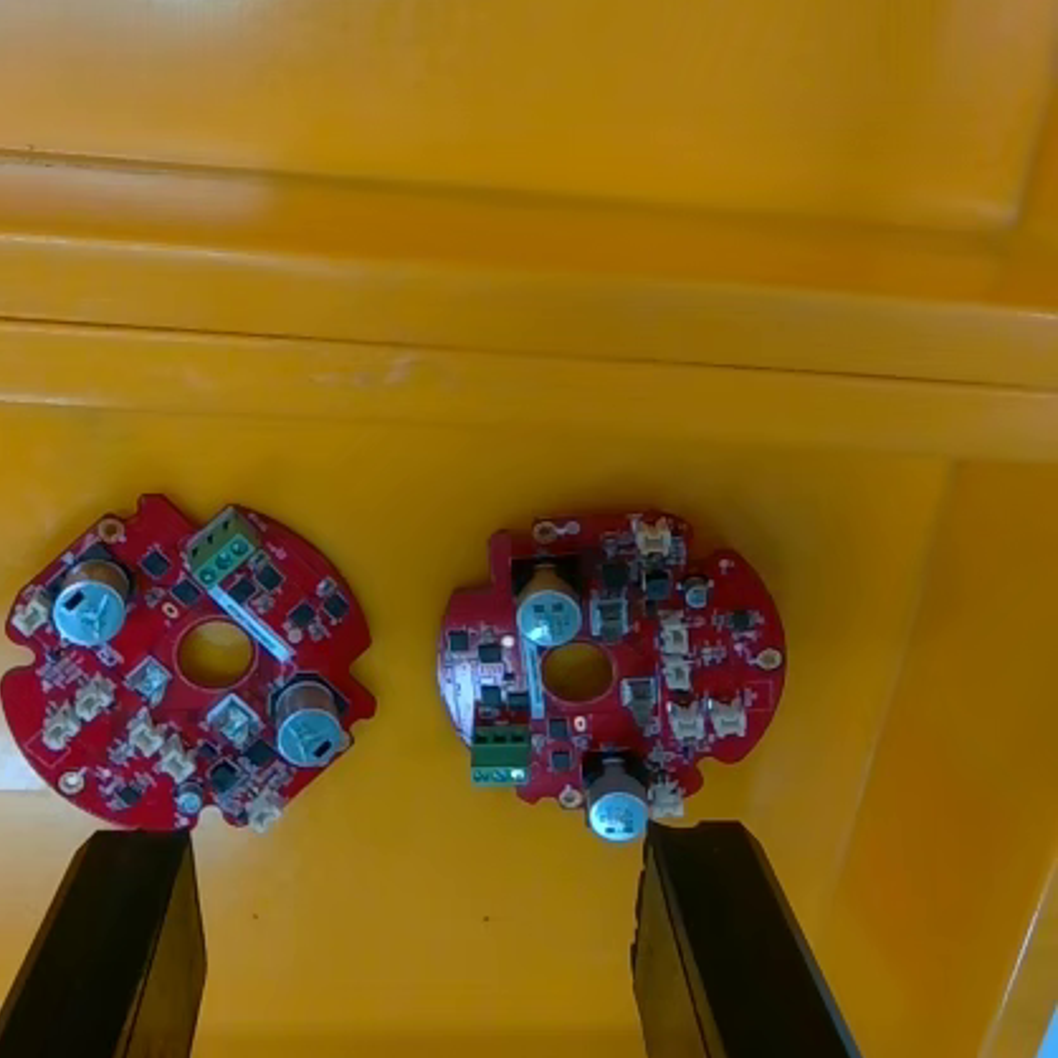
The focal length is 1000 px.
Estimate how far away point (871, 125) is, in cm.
23.3
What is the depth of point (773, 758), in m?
0.288
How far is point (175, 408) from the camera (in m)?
0.175
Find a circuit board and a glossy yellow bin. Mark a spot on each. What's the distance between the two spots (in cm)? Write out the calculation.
Circuit board: pixel (107, 702), depth ≈ 25.0 cm
Glossy yellow bin: pixel (398, 94), depth ≈ 22.2 cm
Difference across the image ≈ 16.3 cm
Depth difference = 25.0 - 22.2 = 2.8 cm
Total distance = √(difference across the image² + depth difference²) = √(16.3² + 2.8²) = 16.5 cm
